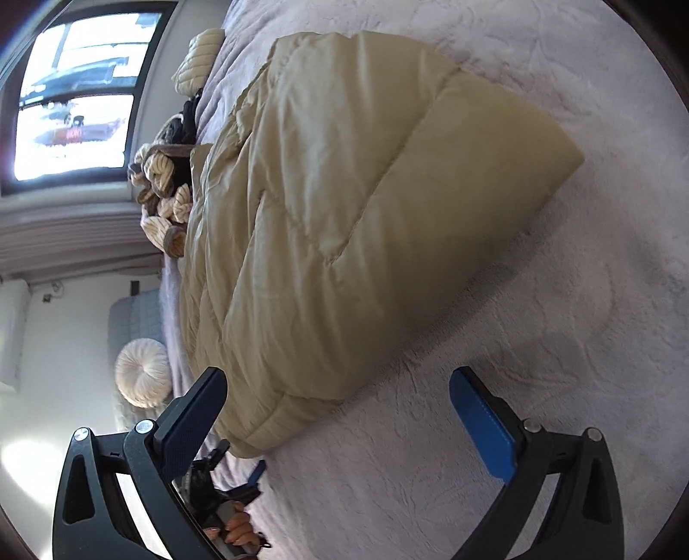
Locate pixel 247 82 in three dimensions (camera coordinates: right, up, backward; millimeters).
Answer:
(-139, 323, -294)

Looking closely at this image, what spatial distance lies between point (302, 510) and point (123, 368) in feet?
4.323

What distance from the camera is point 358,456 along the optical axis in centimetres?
18.2

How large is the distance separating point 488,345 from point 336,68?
137mm

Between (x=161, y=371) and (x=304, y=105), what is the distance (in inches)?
54.39

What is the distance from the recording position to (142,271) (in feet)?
5.884

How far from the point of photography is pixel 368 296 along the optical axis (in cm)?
9.0

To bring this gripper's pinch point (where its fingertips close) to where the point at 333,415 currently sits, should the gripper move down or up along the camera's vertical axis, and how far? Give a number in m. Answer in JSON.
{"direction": "down", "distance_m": 0.067}

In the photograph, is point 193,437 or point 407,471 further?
point 407,471

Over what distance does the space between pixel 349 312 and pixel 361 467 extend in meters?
0.156

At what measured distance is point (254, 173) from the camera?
119 mm

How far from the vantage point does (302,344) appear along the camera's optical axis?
110 millimetres

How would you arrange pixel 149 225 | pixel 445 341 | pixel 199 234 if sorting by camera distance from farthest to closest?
1. pixel 149 225
2. pixel 199 234
3. pixel 445 341

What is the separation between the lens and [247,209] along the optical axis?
0.129 metres

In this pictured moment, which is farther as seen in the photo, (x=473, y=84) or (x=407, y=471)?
(x=407, y=471)

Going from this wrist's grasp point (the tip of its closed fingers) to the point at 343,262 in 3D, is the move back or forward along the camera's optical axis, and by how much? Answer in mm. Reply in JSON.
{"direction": "back", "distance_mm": 40}

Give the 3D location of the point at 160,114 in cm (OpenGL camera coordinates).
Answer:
(-105.3, 106.2, -103.1)

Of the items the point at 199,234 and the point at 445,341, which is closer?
the point at 445,341

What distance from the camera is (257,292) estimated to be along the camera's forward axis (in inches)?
4.83

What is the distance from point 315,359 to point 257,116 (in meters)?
0.139

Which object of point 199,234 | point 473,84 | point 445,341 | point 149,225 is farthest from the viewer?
point 149,225

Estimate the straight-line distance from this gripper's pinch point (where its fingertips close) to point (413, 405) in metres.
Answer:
0.053

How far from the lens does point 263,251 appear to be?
0.384ft

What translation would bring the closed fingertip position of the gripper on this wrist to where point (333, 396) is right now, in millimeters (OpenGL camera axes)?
(-4, -20, -7)

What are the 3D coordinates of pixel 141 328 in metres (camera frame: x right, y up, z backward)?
(-1.189, -0.211, -1.264)

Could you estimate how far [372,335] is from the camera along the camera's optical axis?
0.323ft

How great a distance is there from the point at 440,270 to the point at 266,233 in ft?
0.252
